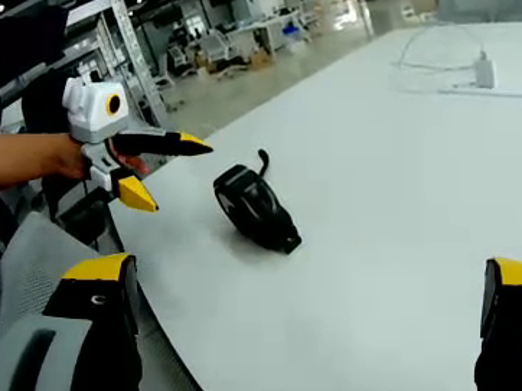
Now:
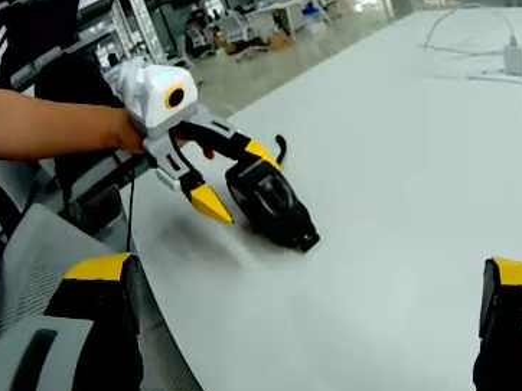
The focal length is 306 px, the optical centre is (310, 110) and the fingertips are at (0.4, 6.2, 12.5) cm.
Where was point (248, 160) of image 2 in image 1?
[235, 170]
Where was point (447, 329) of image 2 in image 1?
[442, 331]
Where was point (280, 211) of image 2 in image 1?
[265, 216]
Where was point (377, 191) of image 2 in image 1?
[355, 198]
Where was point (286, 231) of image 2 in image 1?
[270, 234]
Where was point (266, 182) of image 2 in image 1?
[251, 189]
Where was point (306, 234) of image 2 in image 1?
[289, 236]
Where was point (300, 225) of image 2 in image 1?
[283, 229]
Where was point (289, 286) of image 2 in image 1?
[276, 288]
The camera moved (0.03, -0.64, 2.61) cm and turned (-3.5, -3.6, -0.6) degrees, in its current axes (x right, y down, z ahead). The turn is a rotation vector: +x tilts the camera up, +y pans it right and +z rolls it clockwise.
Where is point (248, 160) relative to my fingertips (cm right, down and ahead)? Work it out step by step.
Match in image 1: (235, 170)
Lens distortion: too large to triangulate
Depth by eye ≈ 30.5 cm
Right of the camera ≈ -6.3 cm
Down from the camera ≈ 5.1 cm
From the fingertips = (right, down, depth) - fingertips = (-6.3, 5.1, 30.5) - (0.4, 6.2, 12.5) = (-6.7, -1.1, 18.0) cm
Between the fingers? no
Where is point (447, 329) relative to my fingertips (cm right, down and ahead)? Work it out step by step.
Match in image 1: (442, 331)
Lens distortion: too large to triangulate
Depth by eye ≈ 16.2 cm
Right of the camera ≈ 9.9 cm
Down from the camera ≈ 15.8 cm
From the fingertips = (right, down, depth) - fingertips = (9.9, 15.8, 16.2) - (0.4, 6.2, 12.5) = (9.5, 9.6, 3.7) cm
Between the fingers? no
